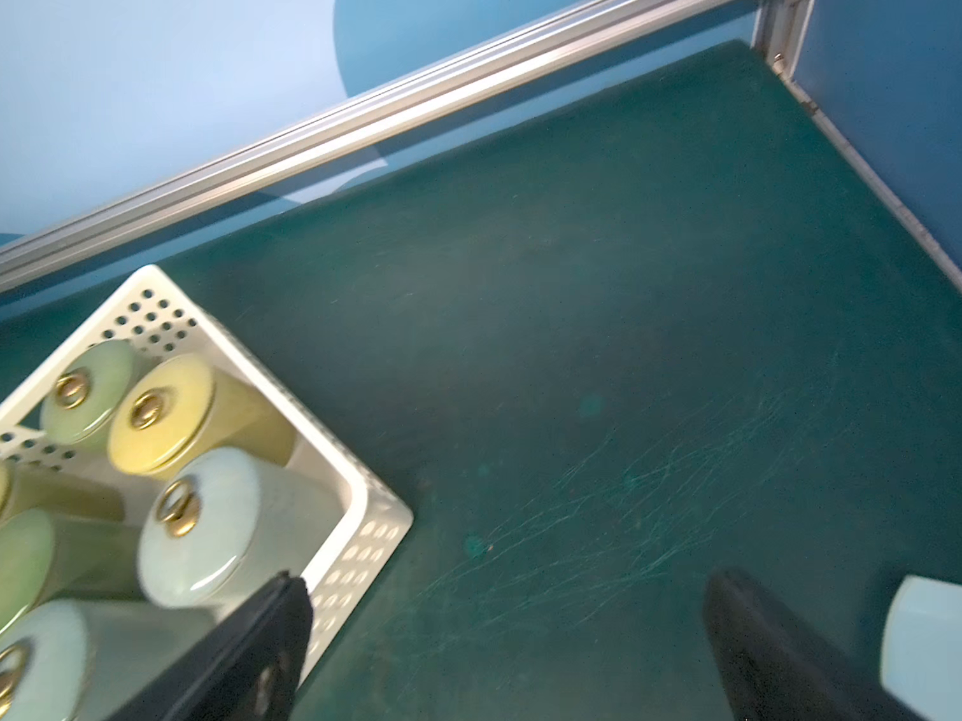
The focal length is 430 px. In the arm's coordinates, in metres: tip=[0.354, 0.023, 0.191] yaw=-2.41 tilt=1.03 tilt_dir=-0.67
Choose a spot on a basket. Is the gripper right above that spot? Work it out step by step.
Basket: pixel (363, 561)
Spot straight below the gripper: (584, 631)
Offset right in the image ≈ -0.126 m
Offset up in the image ≈ 0.033 m
Image right, in the arm's axes = (cos(yaw), sin(yaw)) = (cos(-2.41), sin(-2.41)) = (-0.744, -0.668)
Image up, in the arm's axes = (-sin(yaw), cos(yaw)) = (0.668, -0.744)
Move = offset right × image right + offset up × image up = -0.126 × (-0.744, -0.668) + 0.033 × (0.668, -0.744) = (0.116, 0.060) m
Target = tip + move = (0.354, 0.023) + (0.116, 0.060) = (0.470, 0.083) m
Length of the move = √(0.116² + 0.060²) = 0.131 m
Lined up (within 0.02 m)? 0.131 ≥ 0.02, so no
